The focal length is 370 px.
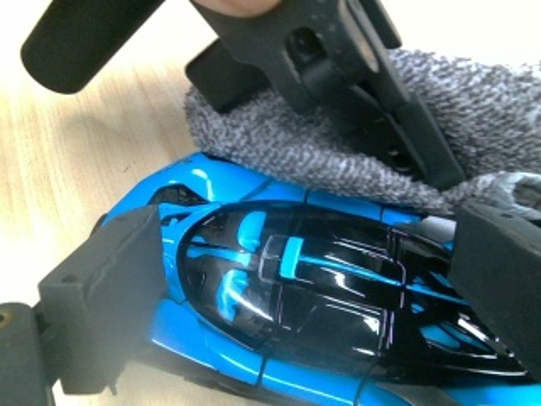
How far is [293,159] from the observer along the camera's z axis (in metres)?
0.11

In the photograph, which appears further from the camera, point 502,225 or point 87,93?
point 87,93

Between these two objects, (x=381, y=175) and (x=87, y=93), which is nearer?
(x=381, y=175)

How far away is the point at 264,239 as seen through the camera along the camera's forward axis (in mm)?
108

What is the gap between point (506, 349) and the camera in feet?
0.27

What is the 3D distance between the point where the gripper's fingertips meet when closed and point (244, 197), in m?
0.02

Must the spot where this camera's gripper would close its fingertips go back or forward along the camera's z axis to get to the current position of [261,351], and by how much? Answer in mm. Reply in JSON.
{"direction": "back", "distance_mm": 27}

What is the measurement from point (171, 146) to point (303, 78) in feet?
0.30

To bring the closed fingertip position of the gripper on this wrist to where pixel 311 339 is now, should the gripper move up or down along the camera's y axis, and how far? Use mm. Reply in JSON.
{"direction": "down", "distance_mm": 29}

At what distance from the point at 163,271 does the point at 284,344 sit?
3.4cm

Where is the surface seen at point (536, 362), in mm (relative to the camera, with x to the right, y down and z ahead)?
(48, 29, 65)

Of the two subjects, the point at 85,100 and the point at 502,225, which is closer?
the point at 502,225

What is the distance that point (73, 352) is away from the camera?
6.4cm

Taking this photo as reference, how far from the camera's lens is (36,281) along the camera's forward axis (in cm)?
12.5

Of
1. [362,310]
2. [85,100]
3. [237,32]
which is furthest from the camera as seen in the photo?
[85,100]

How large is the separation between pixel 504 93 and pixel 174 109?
4.95 inches

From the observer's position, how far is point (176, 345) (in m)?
0.09

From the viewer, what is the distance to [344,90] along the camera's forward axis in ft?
0.27

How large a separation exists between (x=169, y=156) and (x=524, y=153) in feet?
0.41

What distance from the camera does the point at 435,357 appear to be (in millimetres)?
95

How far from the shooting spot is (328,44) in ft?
0.23

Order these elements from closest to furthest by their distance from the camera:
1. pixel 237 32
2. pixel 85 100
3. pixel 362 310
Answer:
pixel 237 32 → pixel 362 310 → pixel 85 100

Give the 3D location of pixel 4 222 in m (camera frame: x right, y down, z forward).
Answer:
(-0.098, 0.007, 0.135)

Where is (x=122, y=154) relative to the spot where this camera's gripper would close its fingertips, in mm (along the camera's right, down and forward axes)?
(-71, -26, 39)

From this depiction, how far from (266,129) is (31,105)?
0.12 metres

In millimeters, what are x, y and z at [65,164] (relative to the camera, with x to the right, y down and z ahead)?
(-83, -15, 148)
